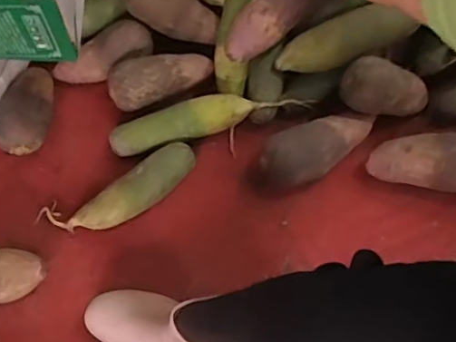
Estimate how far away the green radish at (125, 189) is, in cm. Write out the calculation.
Edge pixels: (55, 226), (194, 154)
Physical size ≈ 22.5 cm
Size in pixels = √((194 − 55)² + (226 − 154)²) = 157 px
Focal length ≈ 550 px
Depth = focal length × physical size ÷ size in pixels = 550 × 22.5 ÷ 157 = 78.8 cm
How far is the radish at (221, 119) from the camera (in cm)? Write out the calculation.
Edge pixels: (111, 150), (311, 100)
Physical size ≈ 30.5 cm
Size in pixels = √((311 − 111)² + (150 − 100)²) = 206 px
Depth = focal length × physical size ÷ size in pixels = 550 × 30.5 ÷ 206 = 81.4 cm
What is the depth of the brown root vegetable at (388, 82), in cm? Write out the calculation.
Edge pixels: (341, 78), (428, 99)
Physical size ≈ 12.5 cm
Size in pixels = √((428 − 341)² + (99 − 78)²) = 89 px
Depth = focal length × physical size ÷ size in pixels = 550 × 12.5 ÷ 89 = 77.2 cm
